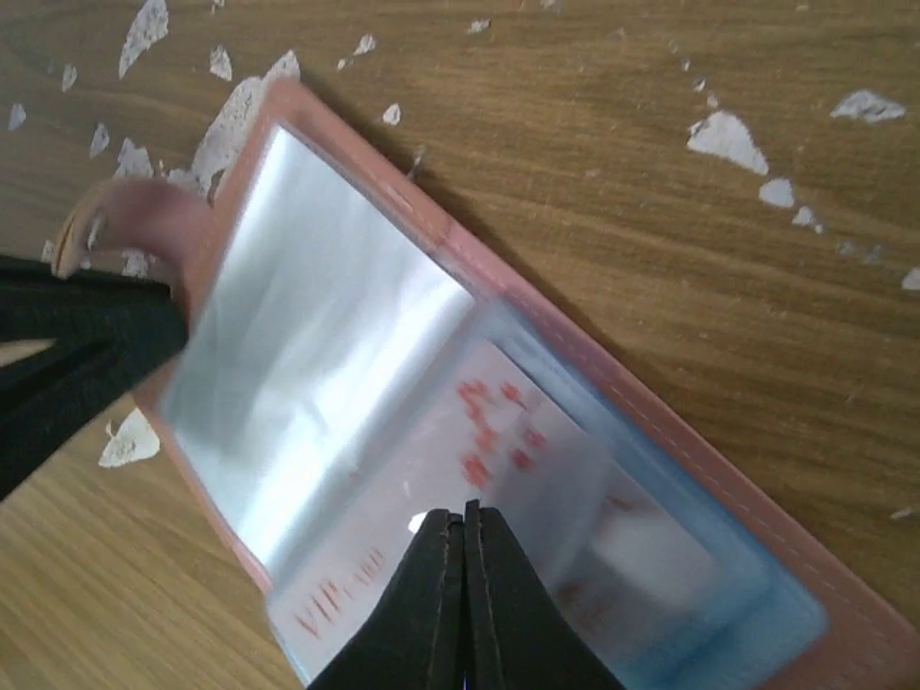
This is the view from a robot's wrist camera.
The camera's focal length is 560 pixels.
forward gap from the gripper tips along the tool axis to the card holder at 371,377 ... 35 millimetres.
sideways and up-down TCP shift to the card holder at 371,377 ... Left: 20 millimetres, up: 12 millimetres.
